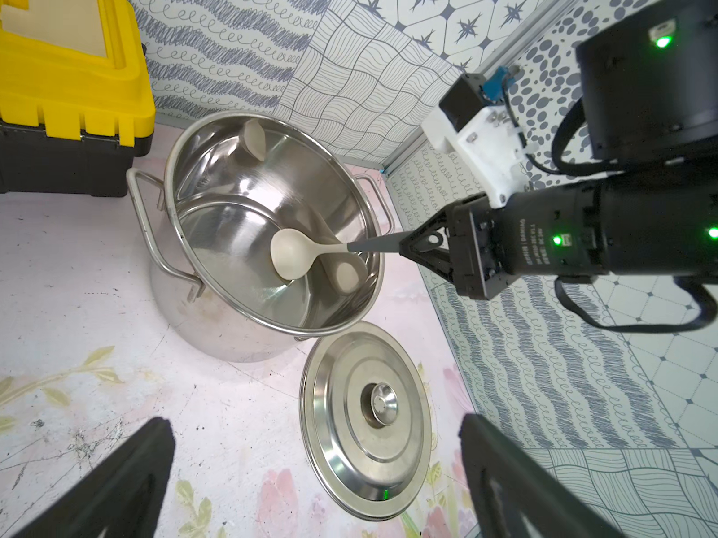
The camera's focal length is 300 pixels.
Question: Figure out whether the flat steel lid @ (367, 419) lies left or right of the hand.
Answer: right

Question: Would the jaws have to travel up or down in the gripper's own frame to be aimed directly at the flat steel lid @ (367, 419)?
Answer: down

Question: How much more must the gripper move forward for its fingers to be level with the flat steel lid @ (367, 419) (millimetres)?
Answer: 244 millimetres

